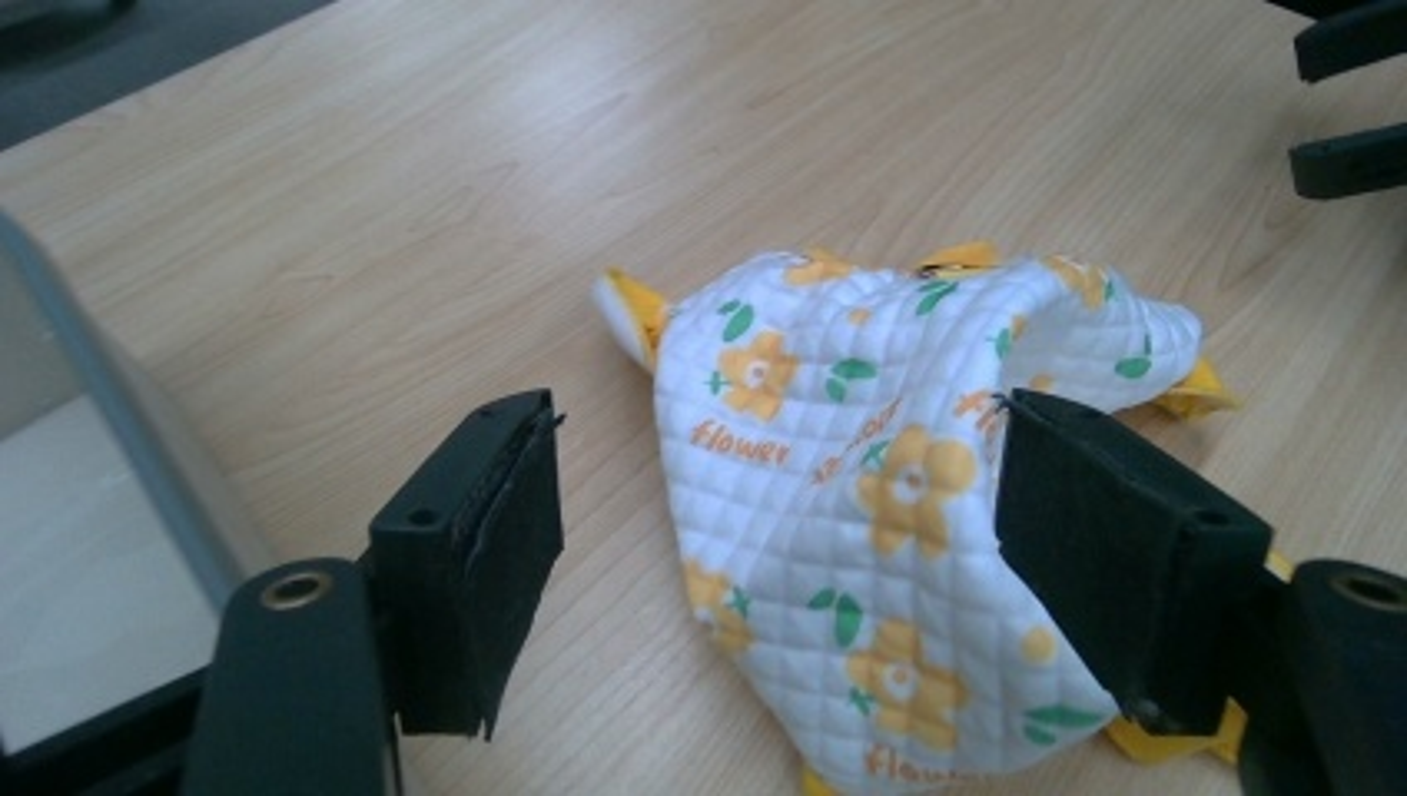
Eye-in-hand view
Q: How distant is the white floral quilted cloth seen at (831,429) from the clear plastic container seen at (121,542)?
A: 23.8 centimeters
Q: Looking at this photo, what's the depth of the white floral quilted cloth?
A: 19.9 centimeters
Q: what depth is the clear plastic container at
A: 24.0 centimeters
